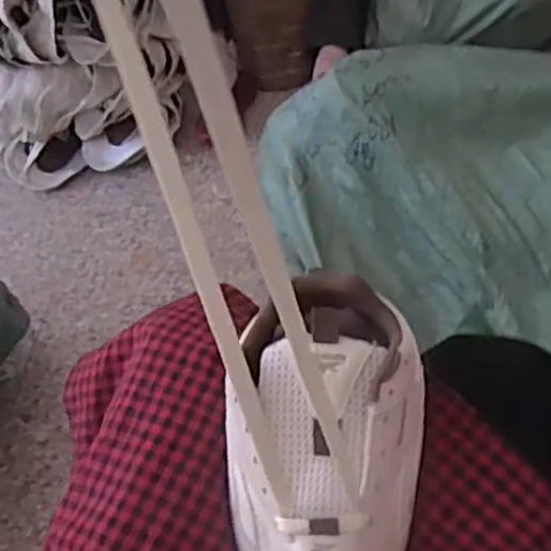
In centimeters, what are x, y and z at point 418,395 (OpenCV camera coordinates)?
(8.4, 7.0, 42.7)

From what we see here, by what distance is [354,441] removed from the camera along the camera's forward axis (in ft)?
1.286

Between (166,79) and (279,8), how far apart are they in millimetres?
261

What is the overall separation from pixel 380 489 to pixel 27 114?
1153 mm

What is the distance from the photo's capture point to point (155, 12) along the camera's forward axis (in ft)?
4.224

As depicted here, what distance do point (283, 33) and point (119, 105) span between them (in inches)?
14.13

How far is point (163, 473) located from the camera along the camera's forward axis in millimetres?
431

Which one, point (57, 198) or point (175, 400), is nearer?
point (175, 400)

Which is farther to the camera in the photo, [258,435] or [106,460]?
[106,460]

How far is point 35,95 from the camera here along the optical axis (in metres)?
1.313

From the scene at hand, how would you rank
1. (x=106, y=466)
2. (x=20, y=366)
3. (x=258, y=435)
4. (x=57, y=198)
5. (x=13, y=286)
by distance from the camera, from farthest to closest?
(x=57, y=198), (x=13, y=286), (x=20, y=366), (x=106, y=466), (x=258, y=435)

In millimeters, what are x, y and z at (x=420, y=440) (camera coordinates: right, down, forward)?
(84, 95, 422)

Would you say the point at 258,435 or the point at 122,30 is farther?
the point at 122,30

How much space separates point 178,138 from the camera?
1.468 m

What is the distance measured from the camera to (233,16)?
1.448m

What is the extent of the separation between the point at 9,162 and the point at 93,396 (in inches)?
40.20

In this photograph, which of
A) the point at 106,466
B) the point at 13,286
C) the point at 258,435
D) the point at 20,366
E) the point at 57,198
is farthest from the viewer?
the point at 57,198

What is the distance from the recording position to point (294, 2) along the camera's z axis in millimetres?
1370

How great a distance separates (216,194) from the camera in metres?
1.310

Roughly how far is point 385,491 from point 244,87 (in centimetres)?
121.8

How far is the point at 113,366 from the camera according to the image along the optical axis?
0.508 m

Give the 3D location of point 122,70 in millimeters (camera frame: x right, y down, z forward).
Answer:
(-275, -370, 1284)

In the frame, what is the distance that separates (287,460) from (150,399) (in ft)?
0.367
